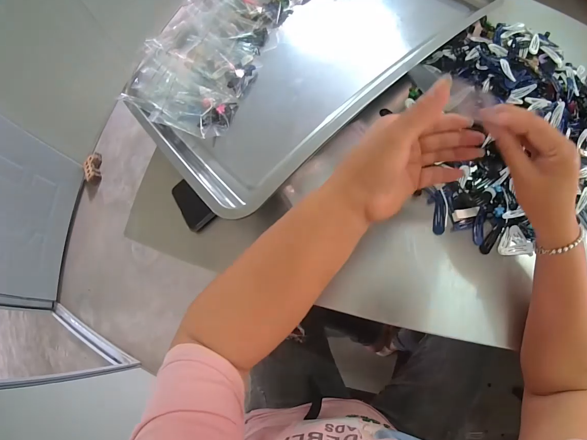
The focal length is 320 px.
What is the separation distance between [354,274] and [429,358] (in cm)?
24.9

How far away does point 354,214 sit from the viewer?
0.254 metres

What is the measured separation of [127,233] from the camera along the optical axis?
451 millimetres

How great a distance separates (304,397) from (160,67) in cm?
56.0

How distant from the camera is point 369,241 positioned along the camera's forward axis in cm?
36.1

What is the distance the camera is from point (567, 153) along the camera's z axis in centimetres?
17.6

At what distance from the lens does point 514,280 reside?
11.82 inches

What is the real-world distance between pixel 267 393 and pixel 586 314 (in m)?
0.498

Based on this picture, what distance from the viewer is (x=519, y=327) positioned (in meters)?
0.290

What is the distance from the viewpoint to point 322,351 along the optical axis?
54.2 cm

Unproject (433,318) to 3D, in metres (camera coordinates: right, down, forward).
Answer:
(0.153, 0.111, 0.313)

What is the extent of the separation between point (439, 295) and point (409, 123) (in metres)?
0.205

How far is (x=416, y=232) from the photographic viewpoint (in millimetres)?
346

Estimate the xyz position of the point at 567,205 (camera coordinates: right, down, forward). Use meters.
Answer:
(0.229, -0.017, 0.192)

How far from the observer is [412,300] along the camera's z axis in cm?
32.6

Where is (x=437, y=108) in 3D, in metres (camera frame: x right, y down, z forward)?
(0.101, -0.085, 0.204)
